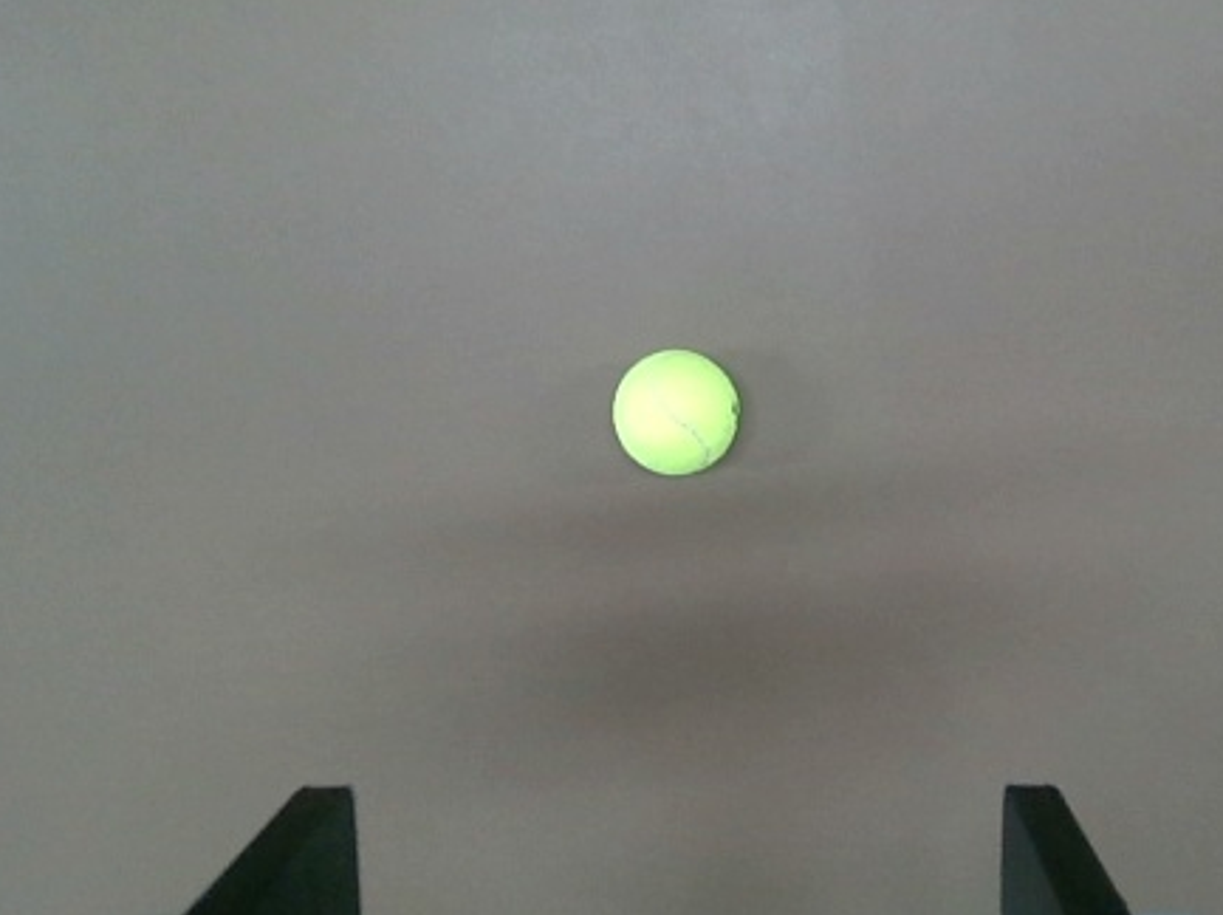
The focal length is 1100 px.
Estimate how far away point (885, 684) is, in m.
0.632
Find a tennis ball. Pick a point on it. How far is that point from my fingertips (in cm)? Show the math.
Where the fingertips would meet: at (682, 804), depth ≈ 16.4 cm
Tennis ball: at (676, 405), depth ≈ 55.2 cm
Forward = object depth - fingertip depth = 55.2 - 16.4 = 38.8 cm
Right of the fingertips ≈ -2.7 cm
Down from the fingertips ≈ -5.5 cm
Distance = √(forward² + right² + down²) = √(38.8² + (-2.7)² + (-5.5)²) = 39.3 cm
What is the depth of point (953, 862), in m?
0.650
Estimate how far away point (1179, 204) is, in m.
0.588
